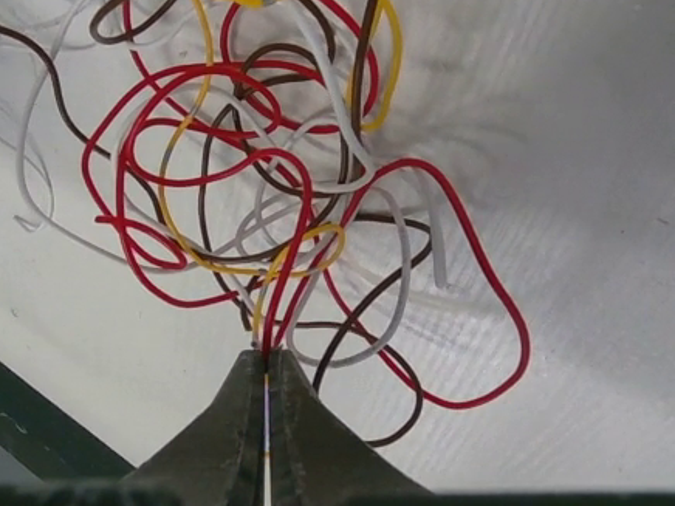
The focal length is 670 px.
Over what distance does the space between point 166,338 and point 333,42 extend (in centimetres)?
15.9

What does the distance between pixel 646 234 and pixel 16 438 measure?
0.447 meters

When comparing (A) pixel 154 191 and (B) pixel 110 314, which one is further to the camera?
(B) pixel 110 314

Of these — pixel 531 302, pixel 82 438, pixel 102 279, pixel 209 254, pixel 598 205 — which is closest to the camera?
pixel 598 205

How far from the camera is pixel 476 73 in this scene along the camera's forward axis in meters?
0.152

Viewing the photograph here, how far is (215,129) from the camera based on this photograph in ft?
0.631

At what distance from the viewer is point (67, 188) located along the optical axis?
255 millimetres

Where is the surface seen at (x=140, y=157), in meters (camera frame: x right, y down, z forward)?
(-0.067, -0.033, 0.223)

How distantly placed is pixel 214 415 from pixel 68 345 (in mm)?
257

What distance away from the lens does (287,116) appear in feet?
0.601

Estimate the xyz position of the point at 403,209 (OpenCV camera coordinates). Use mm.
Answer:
(17, -11, 181)

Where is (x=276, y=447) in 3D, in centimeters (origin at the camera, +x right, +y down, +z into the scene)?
(-0.9, 2.7, 9.1)

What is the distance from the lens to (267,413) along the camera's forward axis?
0.105 meters

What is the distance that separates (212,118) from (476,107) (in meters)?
0.078

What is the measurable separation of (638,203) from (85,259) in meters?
0.213

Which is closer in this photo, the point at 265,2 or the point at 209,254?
the point at 265,2

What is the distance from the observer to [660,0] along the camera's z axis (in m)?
0.128

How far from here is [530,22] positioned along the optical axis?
0.463 feet

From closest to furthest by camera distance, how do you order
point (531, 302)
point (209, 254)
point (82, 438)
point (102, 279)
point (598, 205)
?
point (598, 205)
point (531, 302)
point (209, 254)
point (102, 279)
point (82, 438)

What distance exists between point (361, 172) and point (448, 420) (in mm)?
88

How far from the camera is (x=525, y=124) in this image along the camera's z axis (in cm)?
15.2

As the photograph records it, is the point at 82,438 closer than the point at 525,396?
No

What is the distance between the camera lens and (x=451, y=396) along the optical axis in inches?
8.20
